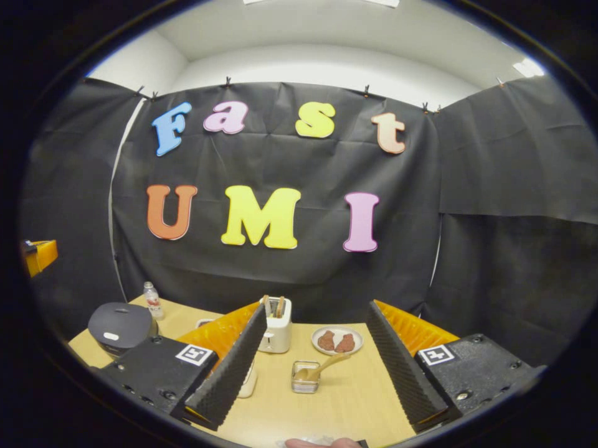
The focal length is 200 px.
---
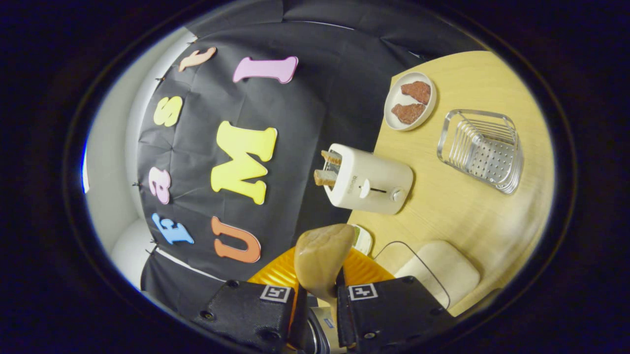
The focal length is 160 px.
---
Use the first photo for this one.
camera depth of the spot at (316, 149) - 93.5 cm
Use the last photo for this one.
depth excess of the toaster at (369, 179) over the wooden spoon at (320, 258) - 20.0 cm
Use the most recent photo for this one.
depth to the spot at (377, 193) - 28.7 cm
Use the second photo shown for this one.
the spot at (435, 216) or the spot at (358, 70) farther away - the spot at (358, 70)
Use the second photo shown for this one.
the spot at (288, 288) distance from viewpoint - 6.5 cm
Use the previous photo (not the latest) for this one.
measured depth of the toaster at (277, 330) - 54.7 cm
